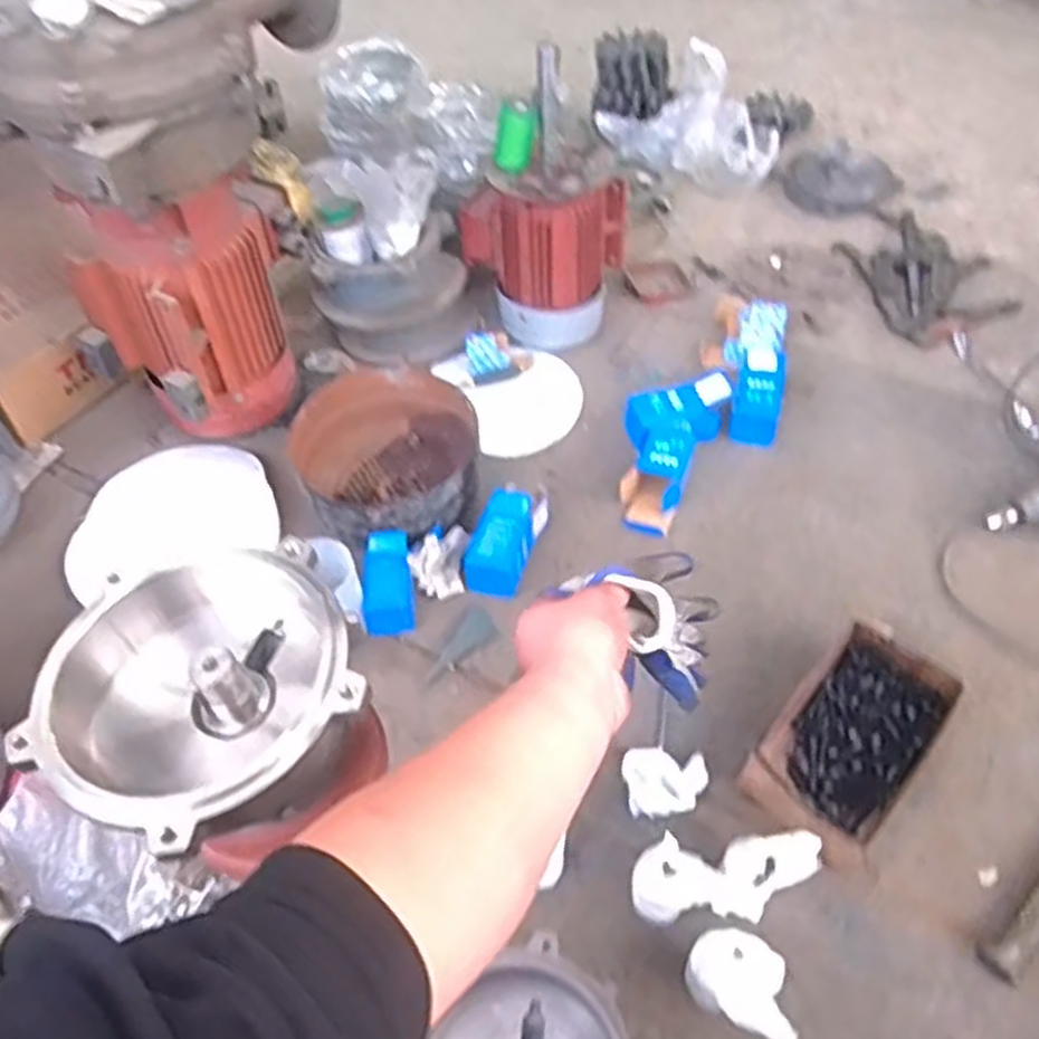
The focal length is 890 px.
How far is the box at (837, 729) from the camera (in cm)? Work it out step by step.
Endpoints: (911, 650), (783, 827)
True size ≈ 23.1 cm
Apparent size = sqrt((911 - 783)^2 + (827 - 650)^2) = 218 px
Distance = focal length * true size / apparent size = 890 * 23.1 / 218 = 94.3 cm
